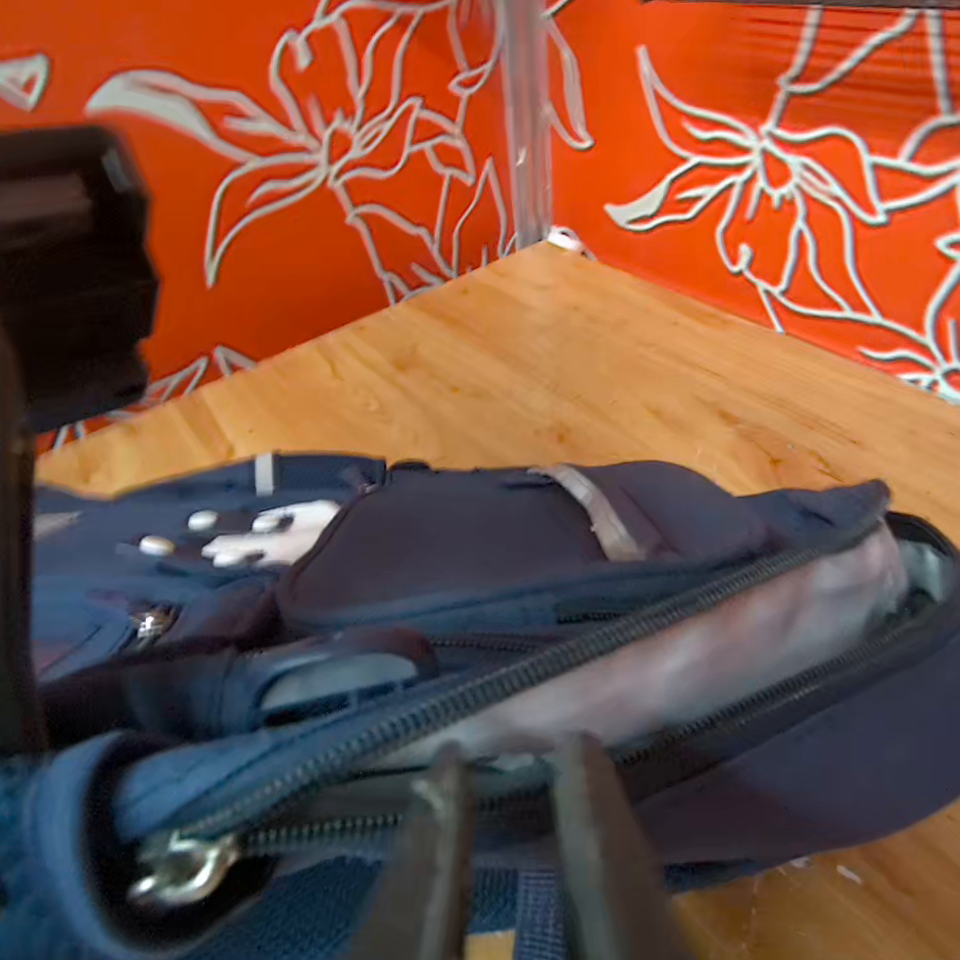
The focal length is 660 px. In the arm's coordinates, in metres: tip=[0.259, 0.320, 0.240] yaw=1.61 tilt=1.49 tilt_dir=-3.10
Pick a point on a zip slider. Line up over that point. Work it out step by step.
Zip slider: at (182, 863)
Spot straight below the gripper: (519, 830)
Error right in the image ≈ -0.049 m
Error up in the image ≈ -0.005 m
Image right, in the arm's axes = (cos(yaw), sin(yaw)) = (cos(1.61), sin(1.61)) = (-0.039, 0.999)
Image up, in the arm's axes = (-sin(yaw), cos(yaw)) = (-0.999, -0.039)
Move = error right × image right + error up × image up = -0.049 × (-0.039, 0.999) + (-0.005) × (-0.999, -0.039) = (0.007, -0.049) m
Goal = tip + move = (0.259, 0.320) + (0.007, -0.049) = (0.266, 0.271) m
Distance to move = √(0.007² + (-0.049)²) = 0.049 m
Lined up before the move (within 0.02 m)? 0.049 ≥ 0.02, so no
